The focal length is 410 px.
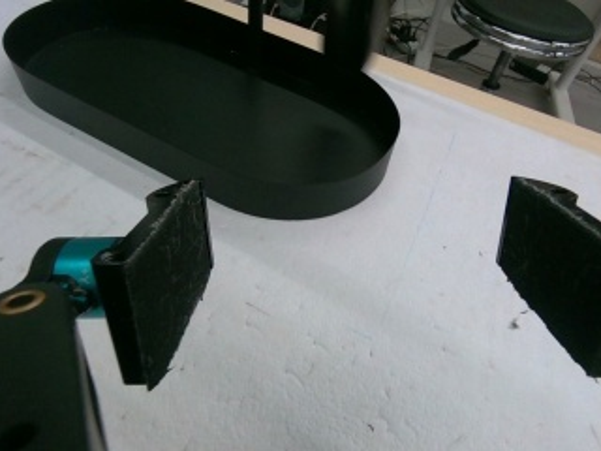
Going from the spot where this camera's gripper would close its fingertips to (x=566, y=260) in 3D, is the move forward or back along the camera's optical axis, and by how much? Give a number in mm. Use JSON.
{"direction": "back", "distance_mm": 28}

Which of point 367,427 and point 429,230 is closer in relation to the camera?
point 367,427

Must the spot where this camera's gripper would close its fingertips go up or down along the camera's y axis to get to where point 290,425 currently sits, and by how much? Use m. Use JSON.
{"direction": "down", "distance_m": 0.077}

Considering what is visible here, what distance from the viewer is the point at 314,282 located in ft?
0.713

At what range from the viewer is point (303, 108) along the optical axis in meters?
0.320

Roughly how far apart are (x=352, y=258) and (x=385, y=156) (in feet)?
0.222

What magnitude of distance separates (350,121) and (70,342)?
282 millimetres

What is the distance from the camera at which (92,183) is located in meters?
0.250

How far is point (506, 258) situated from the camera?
110 mm

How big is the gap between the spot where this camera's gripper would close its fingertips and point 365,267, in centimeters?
11.8

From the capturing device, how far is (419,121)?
1.078ft

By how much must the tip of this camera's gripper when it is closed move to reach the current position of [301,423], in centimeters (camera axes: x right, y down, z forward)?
(-1.4, 7.7, 5.9)

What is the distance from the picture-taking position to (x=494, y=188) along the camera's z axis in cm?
28.2

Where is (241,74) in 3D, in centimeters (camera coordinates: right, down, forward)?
(-4.9, -12.6, 34.4)

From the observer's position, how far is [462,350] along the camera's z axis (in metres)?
0.198

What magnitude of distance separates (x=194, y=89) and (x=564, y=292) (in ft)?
0.991

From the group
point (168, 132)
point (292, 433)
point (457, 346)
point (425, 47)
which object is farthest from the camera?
point (425, 47)

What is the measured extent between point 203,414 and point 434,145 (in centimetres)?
24.3

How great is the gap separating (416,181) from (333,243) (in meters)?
0.085

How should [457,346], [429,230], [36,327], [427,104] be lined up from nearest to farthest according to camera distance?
[36,327] → [457,346] → [429,230] → [427,104]

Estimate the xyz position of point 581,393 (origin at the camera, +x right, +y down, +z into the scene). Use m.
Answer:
(0.135, 0.081, 0.188)

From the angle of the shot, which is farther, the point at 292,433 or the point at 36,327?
the point at 292,433

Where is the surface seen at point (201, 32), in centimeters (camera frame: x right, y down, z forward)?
(-8.6, -17.0, 36.4)

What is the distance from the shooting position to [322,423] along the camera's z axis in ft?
0.562

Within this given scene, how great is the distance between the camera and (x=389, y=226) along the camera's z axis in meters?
0.249

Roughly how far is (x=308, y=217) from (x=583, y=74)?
7.416 feet

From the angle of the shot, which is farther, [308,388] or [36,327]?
[308,388]
